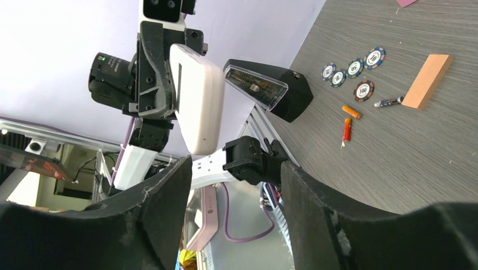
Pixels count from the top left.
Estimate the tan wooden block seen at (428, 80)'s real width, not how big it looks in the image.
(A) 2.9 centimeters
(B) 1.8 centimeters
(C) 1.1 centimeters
A
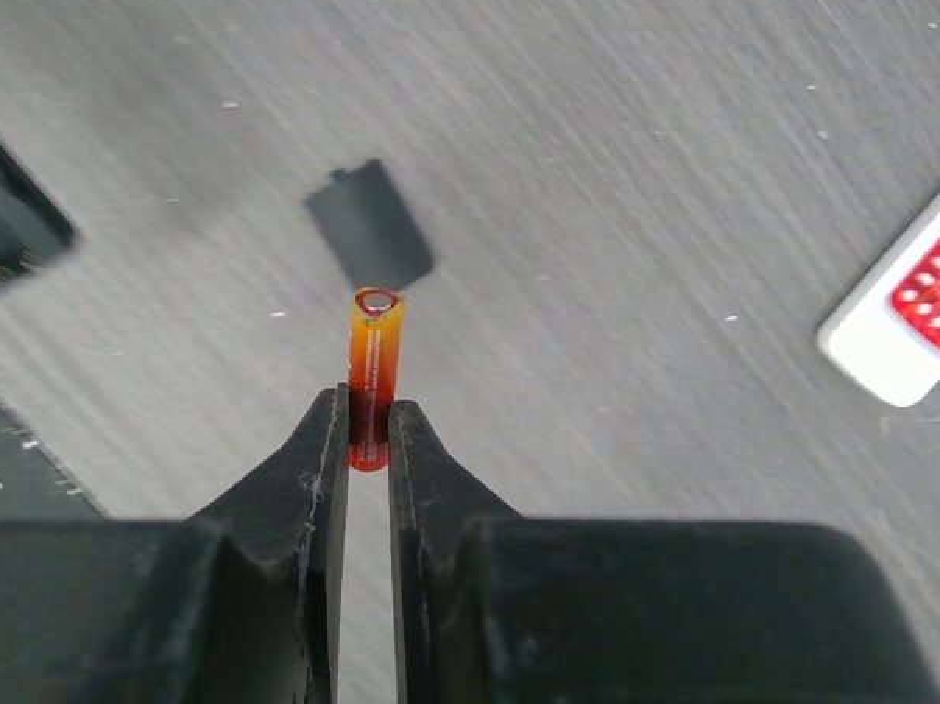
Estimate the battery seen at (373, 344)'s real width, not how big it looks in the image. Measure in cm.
1.0 centimeters.
